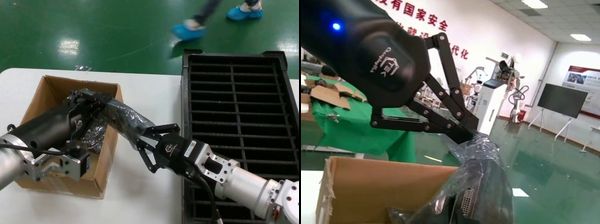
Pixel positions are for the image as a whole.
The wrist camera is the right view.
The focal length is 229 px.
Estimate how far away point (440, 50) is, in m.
0.217
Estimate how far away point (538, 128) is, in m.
6.959
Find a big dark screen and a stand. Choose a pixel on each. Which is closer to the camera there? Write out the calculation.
Big dark screen: pixel (562, 100), depth ≈ 615.0 cm
Stand: pixel (500, 89), depth ≈ 302.4 cm
Depths: 302.4 < 615.0
Closer to the camera: stand
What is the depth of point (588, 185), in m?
3.697
